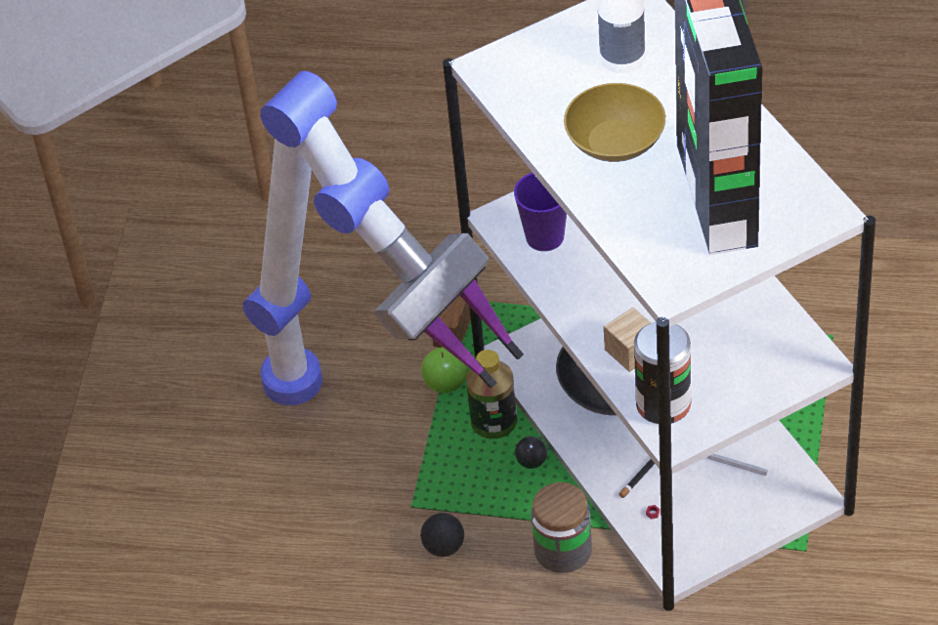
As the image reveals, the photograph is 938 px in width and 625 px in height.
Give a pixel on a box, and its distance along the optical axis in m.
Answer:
(719, 119), 2.758 m

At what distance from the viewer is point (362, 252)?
371.9 centimetres

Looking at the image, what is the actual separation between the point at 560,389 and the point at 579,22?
565 mm

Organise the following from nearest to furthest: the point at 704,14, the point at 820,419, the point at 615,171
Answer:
the point at 704,14
the point at 615,171
the point at 820,419

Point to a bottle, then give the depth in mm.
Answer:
[493,401], 3425 mm

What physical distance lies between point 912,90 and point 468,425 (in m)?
1.558

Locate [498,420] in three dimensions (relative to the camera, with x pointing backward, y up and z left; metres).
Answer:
(-3.456, -0.143, -0.039)

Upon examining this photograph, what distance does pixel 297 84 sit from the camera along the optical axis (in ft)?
10.043

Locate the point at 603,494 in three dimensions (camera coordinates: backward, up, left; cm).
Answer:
(-339.6, -23.7, -17.5)

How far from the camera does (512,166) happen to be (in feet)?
15.319

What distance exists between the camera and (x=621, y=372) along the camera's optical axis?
317.4cm

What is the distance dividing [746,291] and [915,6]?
1.773 m

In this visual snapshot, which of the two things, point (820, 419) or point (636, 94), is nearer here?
point (636, 94)

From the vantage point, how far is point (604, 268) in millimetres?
3284

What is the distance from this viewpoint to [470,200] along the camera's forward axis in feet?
15.168

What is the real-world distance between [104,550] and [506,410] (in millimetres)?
558

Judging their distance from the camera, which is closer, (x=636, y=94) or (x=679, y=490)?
(x=636, y=94)

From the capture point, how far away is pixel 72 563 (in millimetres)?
3406

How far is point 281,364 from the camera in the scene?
3505mm
